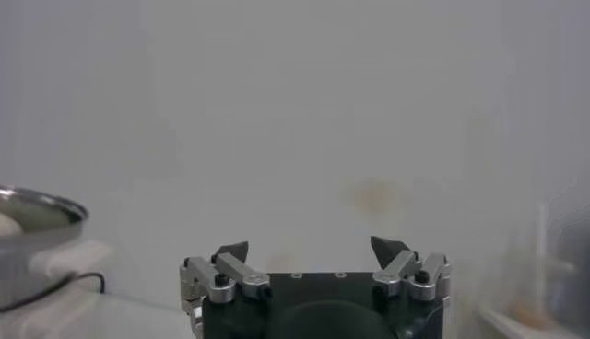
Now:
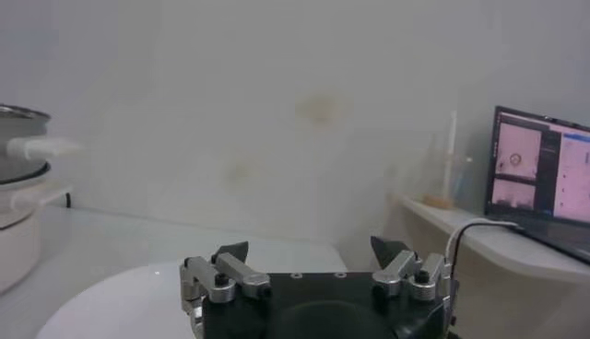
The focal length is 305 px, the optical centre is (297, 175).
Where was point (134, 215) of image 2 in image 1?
[167, 305]
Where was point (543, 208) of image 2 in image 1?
out of view
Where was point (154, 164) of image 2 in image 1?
[194, 250]
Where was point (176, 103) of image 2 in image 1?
[222, 187]
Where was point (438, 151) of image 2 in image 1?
[522, 250]
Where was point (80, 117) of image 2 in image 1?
[128, 198]
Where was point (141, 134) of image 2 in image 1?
[184, 217]
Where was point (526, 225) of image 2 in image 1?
out of view
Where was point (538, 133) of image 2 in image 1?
out of view
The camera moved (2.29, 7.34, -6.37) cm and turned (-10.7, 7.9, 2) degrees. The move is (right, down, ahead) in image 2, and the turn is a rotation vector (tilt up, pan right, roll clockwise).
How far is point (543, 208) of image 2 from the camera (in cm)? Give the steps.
In image 1: out of view, so can't triangulate
Estimated depth ≈ 69.6 cm
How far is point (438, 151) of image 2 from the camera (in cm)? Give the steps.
In image 1: (522, 250)
Lens distortion: small
Without the rotation = (522, 250) rotated by (10.7, -7.9, -2) degrees = (460, 182)
Shift in y = 182 - 151 = 31 px
Pixels from centre = 182 - 175 = 7 px
Depth = (focal length · move down - pixels from centre · move ahead) / shift = (305 · 7.34 - 7 · (-6.37)) / 31 = (2238.7 - (-44.59)) / 31 = 2283.29 / 31 = 73.7 cm
